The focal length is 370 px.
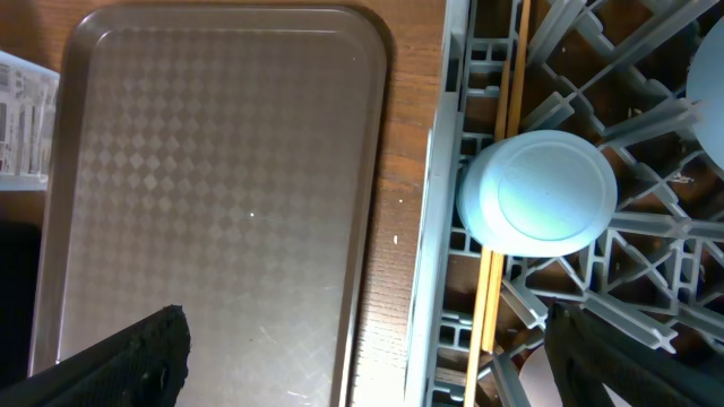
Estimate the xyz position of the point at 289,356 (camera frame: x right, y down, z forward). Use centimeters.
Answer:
(-5.6, 12.5, 29.6)

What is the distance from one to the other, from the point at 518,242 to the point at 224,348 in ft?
0.841

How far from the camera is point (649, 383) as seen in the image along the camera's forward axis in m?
0.062

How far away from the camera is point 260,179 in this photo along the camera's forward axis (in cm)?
30.3

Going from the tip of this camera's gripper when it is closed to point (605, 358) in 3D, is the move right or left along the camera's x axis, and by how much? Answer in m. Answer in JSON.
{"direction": "right", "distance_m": 0.049}

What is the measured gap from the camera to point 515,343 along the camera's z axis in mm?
251

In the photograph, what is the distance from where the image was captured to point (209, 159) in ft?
1.030

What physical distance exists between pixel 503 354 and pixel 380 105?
19.5 cm

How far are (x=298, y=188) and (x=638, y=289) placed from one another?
24.6cm

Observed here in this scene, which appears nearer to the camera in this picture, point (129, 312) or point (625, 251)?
point (625, 251)

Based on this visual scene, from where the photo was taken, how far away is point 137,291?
328 mm

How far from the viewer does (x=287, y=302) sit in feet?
0.971

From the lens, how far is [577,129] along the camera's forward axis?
0.807 feet

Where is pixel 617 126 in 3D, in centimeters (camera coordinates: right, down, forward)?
(16.7, -4.9, 23.5)

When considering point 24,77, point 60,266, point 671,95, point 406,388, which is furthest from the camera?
point 60,266

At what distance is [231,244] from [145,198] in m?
0.095

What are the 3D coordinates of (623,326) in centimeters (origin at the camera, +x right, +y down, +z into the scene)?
(15.3, 7.2, 21.0)

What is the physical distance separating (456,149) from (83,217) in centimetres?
34.7

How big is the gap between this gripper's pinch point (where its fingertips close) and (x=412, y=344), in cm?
9.7

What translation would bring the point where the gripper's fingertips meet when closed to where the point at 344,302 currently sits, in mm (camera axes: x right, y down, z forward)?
(-11, 43, 190)

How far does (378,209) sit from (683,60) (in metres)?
0.218

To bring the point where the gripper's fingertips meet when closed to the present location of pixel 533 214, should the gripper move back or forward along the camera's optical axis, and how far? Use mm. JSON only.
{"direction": "forward", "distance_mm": 66}

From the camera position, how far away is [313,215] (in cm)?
29.2

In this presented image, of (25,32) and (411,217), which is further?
(25,32)

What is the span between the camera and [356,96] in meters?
0.287

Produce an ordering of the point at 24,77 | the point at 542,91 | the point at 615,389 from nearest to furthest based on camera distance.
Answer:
the point at 615,389 < the point at 542,91 < the point at 24,77

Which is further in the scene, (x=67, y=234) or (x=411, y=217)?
(x=67, y=234)
